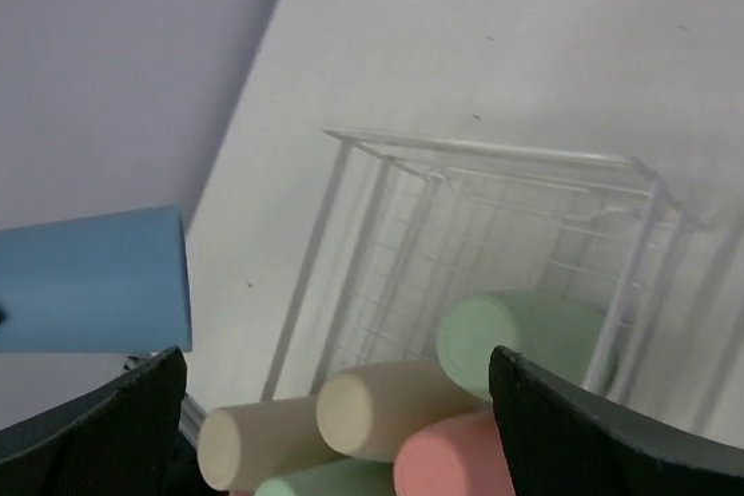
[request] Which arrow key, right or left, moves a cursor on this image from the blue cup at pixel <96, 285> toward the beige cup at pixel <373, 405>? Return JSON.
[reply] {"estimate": "right"}
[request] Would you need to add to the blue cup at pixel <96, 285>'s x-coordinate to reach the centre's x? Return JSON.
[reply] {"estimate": "yes"}
